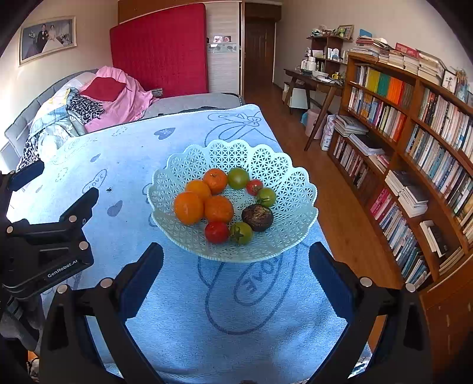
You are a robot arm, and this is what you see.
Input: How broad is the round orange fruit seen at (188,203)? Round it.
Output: 0.04 m
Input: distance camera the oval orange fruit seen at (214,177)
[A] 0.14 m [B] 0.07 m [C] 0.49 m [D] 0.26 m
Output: D
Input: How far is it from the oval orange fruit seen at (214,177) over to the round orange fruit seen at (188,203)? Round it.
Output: 0.07 m
